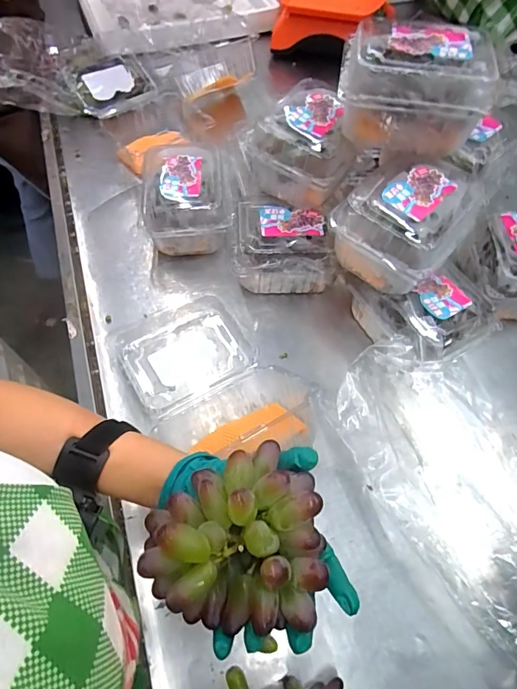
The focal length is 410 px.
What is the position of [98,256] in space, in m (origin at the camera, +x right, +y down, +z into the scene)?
(-0.270, -0.148, 0.692)

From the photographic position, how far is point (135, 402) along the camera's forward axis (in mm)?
532

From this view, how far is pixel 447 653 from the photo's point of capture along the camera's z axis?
437mm

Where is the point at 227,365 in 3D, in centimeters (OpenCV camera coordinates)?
(-4.5, 3.1, 59.5)

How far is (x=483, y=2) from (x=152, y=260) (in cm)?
117.3

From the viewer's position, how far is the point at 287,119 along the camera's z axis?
21.50 inches

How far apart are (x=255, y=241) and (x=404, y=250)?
211 millimetres

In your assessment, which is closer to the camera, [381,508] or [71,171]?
[381,508]

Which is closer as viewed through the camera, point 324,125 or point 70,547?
point 70,547

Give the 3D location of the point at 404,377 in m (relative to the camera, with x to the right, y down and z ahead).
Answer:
(0.165, 0.037, 0.463)

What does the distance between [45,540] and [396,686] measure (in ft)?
1.376

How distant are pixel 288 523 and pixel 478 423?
11.68 inches

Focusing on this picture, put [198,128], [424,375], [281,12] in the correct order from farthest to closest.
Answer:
[281,12] → [198,128] → [424,375]

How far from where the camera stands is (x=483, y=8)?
1112 mm

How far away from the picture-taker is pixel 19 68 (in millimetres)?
718

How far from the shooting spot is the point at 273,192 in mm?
628

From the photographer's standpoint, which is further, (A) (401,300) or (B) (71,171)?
(B) (71,171)

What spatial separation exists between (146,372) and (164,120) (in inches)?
23.70

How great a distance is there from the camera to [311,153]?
540 mm

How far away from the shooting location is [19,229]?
1.898 metres

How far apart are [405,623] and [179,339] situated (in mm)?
449

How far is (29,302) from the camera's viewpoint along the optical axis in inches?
65.01

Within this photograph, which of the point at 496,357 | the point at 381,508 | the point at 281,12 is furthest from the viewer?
the point at 281,12
